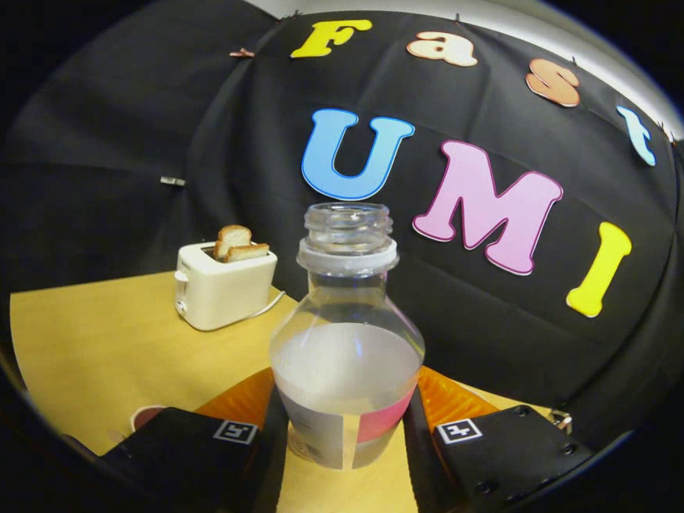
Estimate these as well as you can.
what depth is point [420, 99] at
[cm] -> 57.5cm
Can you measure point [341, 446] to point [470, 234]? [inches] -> 23.9in
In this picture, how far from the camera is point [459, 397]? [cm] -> 8.9cm
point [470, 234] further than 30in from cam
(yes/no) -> no
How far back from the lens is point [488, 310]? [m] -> 0.575m
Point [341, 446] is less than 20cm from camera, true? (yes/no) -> yes
